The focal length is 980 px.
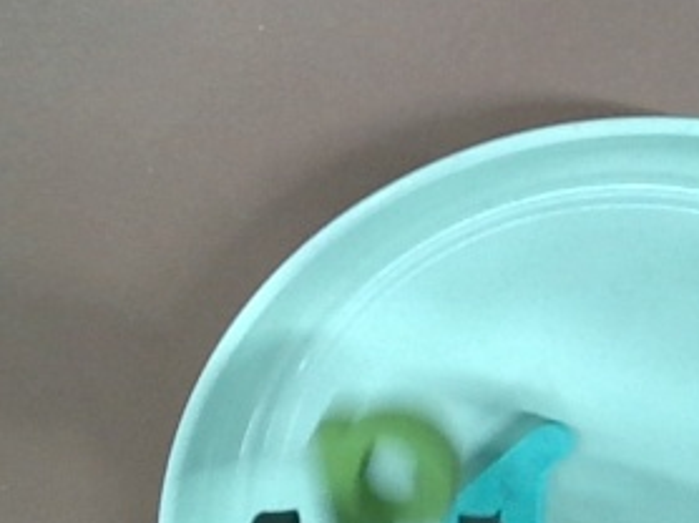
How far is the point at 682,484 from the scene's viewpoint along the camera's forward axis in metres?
0.216

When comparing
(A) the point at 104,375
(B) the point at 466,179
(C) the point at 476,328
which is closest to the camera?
(B) the point at 466,179

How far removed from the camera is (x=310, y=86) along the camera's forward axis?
0.682 feet

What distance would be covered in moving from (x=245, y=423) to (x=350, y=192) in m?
0.054

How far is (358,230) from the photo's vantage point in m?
0.188

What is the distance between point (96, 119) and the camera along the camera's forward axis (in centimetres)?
21.6

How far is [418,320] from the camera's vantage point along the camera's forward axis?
210mm

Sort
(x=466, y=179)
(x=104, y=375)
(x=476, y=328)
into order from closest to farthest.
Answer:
1. (x=466, y=179)
2. (x=476, y=328)
3. (x=104, y=375)

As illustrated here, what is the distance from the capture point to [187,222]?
0.220 metres

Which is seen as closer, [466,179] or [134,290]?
[466,179]

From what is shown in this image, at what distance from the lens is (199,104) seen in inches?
8.35

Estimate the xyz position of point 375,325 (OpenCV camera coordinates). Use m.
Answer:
(0.006, 0.014, 0.210)

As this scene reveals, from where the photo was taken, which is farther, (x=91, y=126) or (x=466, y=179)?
(x=91, y=126)

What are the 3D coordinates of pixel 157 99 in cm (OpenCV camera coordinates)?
(-4.1, -3.5, 21.3)

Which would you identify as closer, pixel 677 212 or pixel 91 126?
pixel 677 212

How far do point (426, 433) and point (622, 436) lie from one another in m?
0.044

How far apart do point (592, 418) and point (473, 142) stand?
67 millimetres

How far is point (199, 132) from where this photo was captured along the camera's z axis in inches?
8.42

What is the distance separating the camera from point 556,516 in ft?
0.729

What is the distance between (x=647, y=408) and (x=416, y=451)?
5.2 cm

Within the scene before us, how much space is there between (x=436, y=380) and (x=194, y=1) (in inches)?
3.80

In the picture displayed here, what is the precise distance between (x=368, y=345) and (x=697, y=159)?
0.079 metres

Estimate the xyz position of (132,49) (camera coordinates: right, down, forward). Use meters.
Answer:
(-0.046, -0.045, 0.211)
